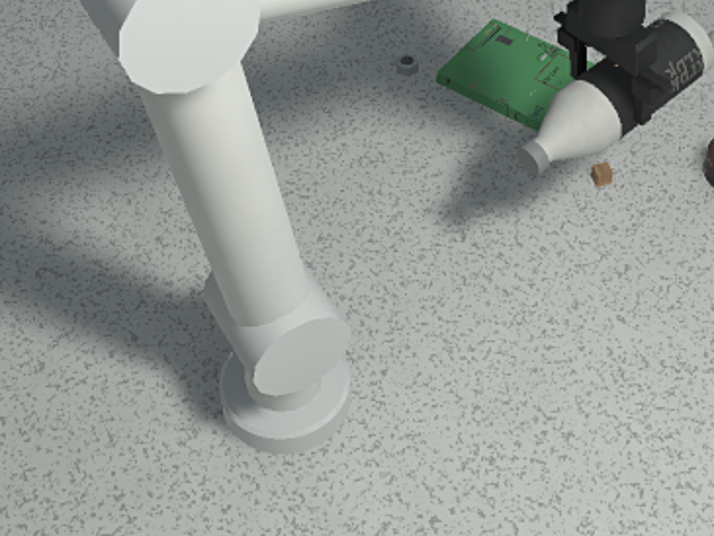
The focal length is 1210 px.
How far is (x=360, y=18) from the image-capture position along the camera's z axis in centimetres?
153.4

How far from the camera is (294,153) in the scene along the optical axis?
4.558 feet

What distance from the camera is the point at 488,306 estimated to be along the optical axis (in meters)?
1.247

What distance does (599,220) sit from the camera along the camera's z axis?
1313 millimetres

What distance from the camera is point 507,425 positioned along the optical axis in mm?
1161

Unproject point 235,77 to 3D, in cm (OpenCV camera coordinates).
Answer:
(-8.2, -12.9, 81.3)

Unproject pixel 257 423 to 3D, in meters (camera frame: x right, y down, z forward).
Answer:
(-0.091, 0.141, 1.131)

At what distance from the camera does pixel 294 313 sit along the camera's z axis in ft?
3.358

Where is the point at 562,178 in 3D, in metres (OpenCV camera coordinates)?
(0.231, -0.100, 1.352)

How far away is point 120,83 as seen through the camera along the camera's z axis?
4.829 feet

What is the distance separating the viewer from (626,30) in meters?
1.005

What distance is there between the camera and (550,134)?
1.080 meters
